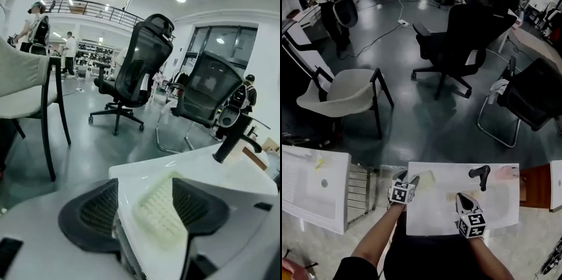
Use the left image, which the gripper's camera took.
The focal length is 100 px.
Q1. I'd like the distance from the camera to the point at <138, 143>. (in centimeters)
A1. 102.1

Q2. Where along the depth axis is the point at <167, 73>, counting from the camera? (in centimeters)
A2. 480.2

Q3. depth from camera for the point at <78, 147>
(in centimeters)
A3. 75.7

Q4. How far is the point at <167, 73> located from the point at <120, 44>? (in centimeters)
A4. 298.9

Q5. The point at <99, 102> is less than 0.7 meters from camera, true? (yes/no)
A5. No

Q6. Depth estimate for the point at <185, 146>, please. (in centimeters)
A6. 122.8

